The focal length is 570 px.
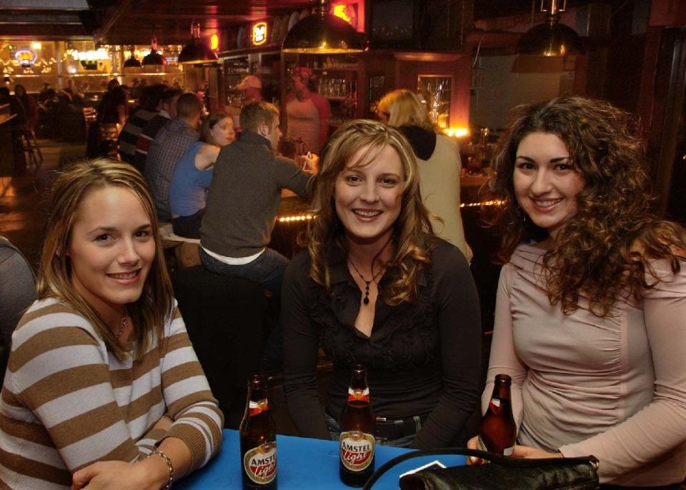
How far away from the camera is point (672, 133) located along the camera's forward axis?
5.71 metres

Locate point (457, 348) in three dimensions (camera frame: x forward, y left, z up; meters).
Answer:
(1.73, -0.35, -0.32)

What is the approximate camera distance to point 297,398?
1812 mm

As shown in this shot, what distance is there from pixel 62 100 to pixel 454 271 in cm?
1813

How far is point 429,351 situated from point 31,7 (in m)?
13.8

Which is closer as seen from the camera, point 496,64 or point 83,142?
point 496,64

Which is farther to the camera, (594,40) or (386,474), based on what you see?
(594,40)

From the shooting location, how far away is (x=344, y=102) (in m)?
6.85

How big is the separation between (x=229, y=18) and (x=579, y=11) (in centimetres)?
591

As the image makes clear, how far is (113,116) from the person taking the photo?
9164 millimetres

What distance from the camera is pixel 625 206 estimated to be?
4.67ft

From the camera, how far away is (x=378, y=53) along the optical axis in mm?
6027

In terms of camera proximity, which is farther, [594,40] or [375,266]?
[594,40]

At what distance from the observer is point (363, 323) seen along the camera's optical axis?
1.75 metres

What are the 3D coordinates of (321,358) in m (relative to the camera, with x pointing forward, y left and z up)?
(3.73, 0.14, -0.74)

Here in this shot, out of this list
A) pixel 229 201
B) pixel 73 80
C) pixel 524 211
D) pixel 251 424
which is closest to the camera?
pixel 251 424

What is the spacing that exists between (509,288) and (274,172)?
198 cm

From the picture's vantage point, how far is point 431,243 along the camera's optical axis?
70.3 inches

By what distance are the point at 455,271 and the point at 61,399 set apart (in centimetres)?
110

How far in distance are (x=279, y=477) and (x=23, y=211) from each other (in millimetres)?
8092

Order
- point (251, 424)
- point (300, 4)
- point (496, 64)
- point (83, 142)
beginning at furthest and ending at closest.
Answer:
point (83, 142), point (496, 64), point (300, 4), point (251, 424)

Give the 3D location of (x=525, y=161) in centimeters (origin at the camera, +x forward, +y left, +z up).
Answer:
(150, -48, 22)

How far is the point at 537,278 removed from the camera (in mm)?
1541
